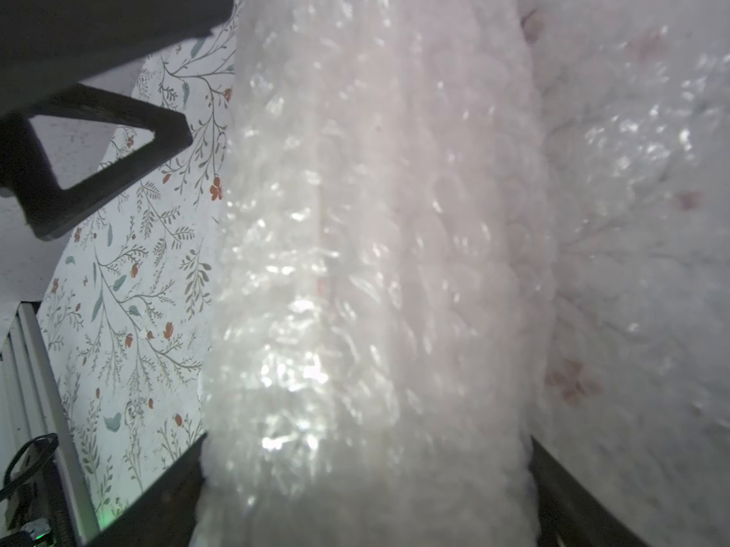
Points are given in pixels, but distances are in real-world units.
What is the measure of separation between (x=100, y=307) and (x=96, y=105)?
0.765 ft

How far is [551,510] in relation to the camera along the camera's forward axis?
0.231ft

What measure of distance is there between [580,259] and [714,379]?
0.046 metres

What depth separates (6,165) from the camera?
0.114m

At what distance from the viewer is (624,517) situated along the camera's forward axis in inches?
3.67

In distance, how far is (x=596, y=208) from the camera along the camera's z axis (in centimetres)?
10.9

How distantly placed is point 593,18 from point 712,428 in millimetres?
140

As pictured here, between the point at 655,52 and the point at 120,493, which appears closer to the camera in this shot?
the point at 655,52

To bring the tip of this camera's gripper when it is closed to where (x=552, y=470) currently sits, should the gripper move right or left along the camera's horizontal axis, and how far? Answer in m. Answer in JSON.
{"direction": "right", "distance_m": 0.044}

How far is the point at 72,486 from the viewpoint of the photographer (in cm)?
25.5

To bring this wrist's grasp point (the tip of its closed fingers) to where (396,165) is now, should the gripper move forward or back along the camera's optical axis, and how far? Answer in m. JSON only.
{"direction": "back", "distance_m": 0.036}

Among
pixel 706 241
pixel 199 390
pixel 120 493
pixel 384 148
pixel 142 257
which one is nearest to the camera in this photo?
pixel 384 148

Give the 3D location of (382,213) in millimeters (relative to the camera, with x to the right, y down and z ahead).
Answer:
(3, -11, 59)

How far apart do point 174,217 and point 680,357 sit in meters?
0.308

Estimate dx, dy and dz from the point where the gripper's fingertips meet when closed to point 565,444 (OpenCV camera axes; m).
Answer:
(0.066, 0.004, 0.007)

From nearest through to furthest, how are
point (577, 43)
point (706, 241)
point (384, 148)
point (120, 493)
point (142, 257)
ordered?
point (384, 148) → point (706, 241) → point (577, 43) → point (120, 493) → point (142, 257)

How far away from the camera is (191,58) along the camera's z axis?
0.937 feet

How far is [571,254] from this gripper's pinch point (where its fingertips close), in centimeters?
9.4

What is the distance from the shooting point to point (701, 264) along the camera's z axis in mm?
93

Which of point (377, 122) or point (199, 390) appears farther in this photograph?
point (199, 390)

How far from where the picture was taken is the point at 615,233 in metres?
0.105

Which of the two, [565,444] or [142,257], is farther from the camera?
[142,257]

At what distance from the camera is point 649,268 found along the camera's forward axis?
3.91 inches

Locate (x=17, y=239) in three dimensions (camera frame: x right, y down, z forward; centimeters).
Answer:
(-43.9, -4.1, 38.8)

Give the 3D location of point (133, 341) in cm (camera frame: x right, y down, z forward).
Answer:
(-19.0, 5.2, 25.3)

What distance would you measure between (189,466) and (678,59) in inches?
7.50
